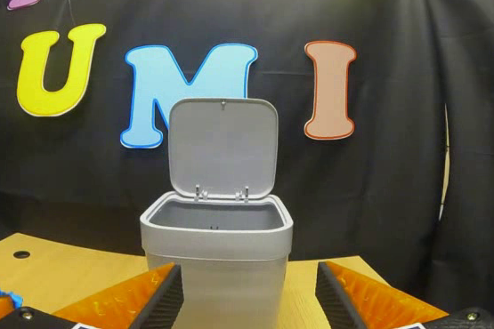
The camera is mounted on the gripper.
The span of the lid from edge to edge is 18.7 centimeters.
